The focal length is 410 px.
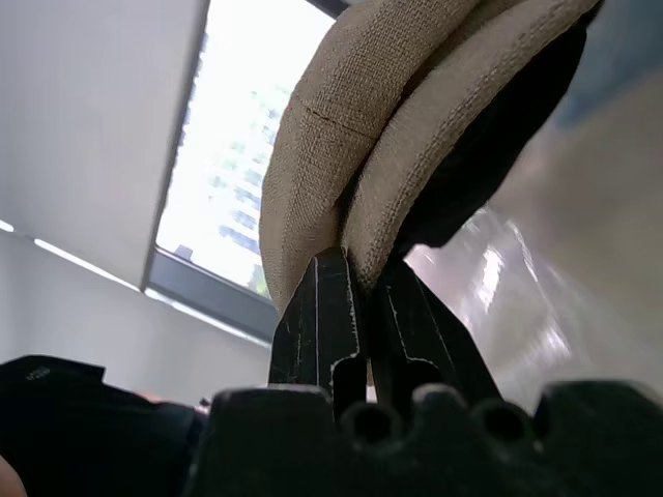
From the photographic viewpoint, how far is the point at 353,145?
9.6cm

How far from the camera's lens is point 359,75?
0.303ft

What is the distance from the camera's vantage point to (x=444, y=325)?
0.07 metres

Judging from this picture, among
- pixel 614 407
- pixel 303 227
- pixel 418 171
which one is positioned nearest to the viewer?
pixel 614 407

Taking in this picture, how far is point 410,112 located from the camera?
3.45 inches

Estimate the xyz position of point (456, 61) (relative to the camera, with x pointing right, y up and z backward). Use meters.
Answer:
(0.027, 0.038, -0.083)

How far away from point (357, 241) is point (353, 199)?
0.045 feet

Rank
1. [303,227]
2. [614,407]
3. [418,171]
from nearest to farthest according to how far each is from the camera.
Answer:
[614,407] → [418,171] → [303,227]

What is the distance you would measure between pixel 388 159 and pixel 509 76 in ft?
0.09

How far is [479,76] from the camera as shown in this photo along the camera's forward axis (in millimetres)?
73

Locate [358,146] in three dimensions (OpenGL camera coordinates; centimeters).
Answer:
(0.8, 2.4, -9.6)

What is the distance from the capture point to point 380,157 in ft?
0.30

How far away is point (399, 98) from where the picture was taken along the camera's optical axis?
0.09m

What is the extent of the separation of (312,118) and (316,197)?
19mm

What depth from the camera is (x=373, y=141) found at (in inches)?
3.78

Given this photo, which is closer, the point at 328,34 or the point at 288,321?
the point at 288,321

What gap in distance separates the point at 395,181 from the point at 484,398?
0.139ft

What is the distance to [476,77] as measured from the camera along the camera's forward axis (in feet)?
0.24

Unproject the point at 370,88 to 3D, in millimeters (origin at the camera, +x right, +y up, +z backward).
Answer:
(10, 36, -92)

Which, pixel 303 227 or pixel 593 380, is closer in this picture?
pixel 593 380

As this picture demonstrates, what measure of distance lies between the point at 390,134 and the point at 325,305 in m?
0.04

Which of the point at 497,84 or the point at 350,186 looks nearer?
the point at 497,84

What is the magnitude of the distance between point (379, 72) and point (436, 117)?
22mm
